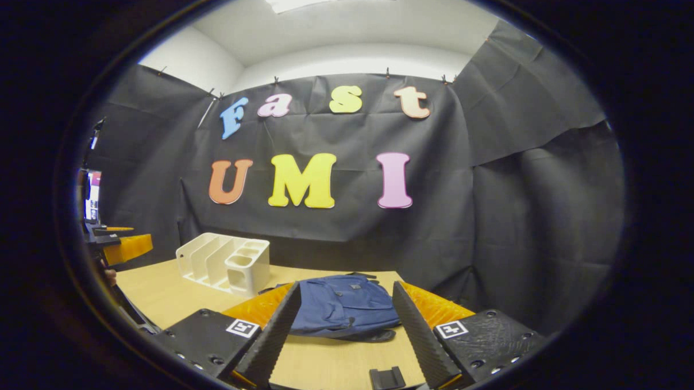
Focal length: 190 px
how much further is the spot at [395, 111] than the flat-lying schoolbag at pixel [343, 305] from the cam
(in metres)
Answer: 0.613 m
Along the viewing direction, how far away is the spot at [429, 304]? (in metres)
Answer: 0.089 m
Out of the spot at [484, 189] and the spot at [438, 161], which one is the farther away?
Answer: the spot at [438, 161]
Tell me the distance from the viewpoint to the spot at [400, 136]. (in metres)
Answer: 0.921 m
